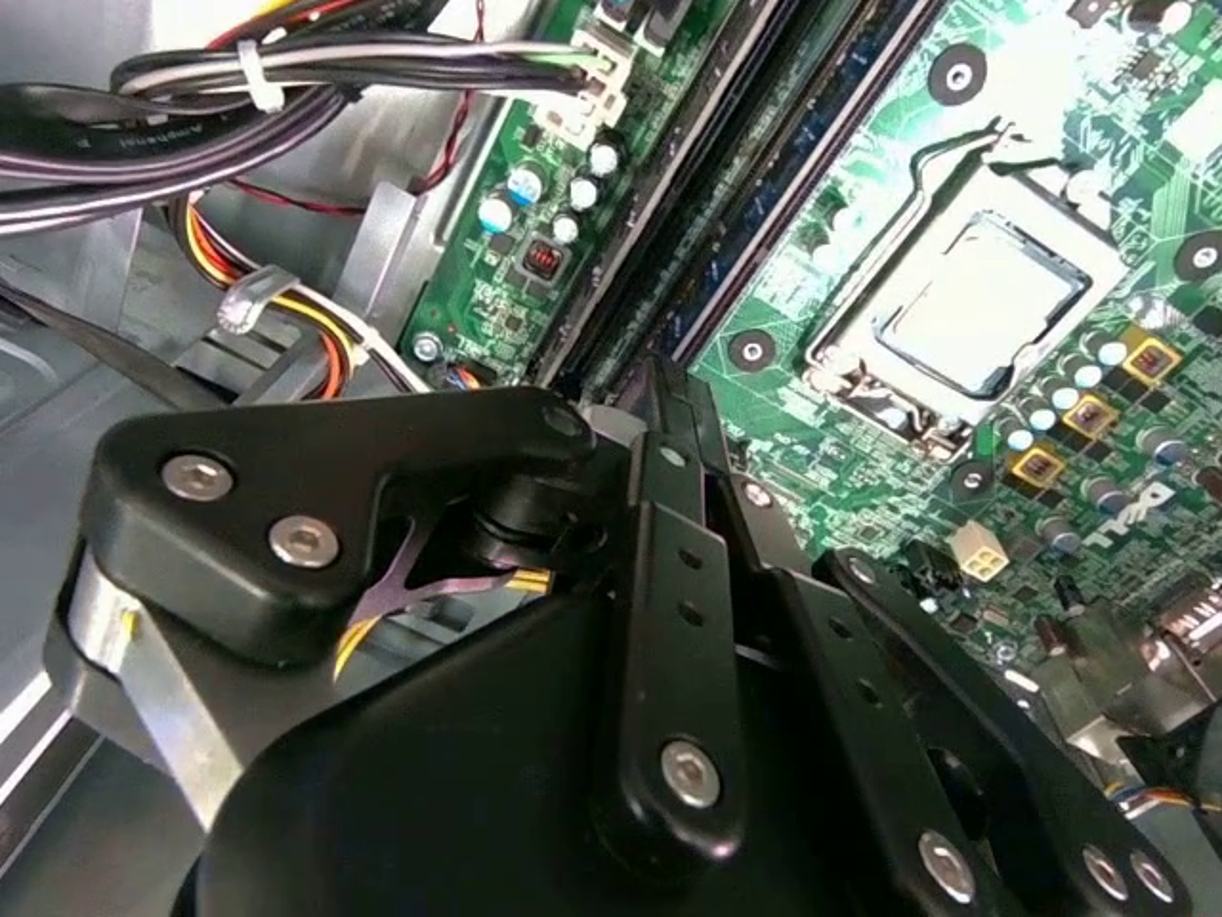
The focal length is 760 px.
Would the green motherboard located at <965, 363> mostly fit inside a crop of the image's right half?
Answer: yes
Right or left: which direction should I push the green motherboard located at <965, 363> to close its gap with the photo's centre line?
Answer: left
Which border of the image, left or right, is nearer to the CPU socket located at <978, 281>?
Answer: right
